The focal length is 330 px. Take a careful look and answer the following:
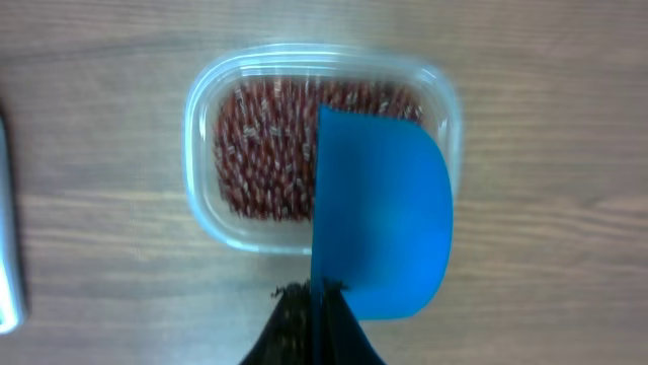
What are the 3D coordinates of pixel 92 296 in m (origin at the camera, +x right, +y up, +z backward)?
(-0.186, -0.094, -0.264)

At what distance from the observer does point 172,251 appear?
0.263 metres

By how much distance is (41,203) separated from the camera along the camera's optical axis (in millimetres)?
249

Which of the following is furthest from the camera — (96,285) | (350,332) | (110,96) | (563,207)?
(563,207)

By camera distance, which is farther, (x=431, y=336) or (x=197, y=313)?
(x=431, y=336)

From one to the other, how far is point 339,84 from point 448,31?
11.3 centimetres

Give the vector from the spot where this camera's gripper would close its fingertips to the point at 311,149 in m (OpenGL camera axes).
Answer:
(-0.006, 0.055, -0.112)

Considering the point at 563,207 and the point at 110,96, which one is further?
the point at 563,207

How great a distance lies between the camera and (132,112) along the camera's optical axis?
0.799 ft

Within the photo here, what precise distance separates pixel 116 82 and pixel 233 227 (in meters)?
0.145

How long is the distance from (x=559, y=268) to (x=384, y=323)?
167mm

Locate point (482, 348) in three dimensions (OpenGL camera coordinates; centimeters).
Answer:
(14.9, -15.5, -30.2)

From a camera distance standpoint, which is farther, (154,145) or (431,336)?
(431,336)

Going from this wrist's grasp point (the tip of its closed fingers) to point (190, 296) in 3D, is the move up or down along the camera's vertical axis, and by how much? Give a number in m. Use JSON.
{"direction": "down", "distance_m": 0.061}

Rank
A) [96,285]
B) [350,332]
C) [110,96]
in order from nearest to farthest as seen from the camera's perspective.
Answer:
[350,332], [110,96], [96,285]

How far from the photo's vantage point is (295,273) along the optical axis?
274 millimetres

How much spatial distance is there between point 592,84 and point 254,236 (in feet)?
0.975

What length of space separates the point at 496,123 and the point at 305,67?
0.173 metres

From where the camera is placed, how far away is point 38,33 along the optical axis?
23.0 centimetres

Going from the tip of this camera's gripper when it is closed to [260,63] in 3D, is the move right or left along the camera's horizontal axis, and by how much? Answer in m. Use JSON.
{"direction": "left", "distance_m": 0.033}

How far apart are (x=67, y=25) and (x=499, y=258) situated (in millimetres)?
385

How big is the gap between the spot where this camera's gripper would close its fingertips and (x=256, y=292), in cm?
19.7

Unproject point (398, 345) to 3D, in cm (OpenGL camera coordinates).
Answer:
(6.9, -14.8, -29.4)

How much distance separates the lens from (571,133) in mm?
275

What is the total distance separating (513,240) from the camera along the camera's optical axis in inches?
11.28

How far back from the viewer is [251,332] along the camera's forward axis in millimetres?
280

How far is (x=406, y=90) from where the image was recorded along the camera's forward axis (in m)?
0.207
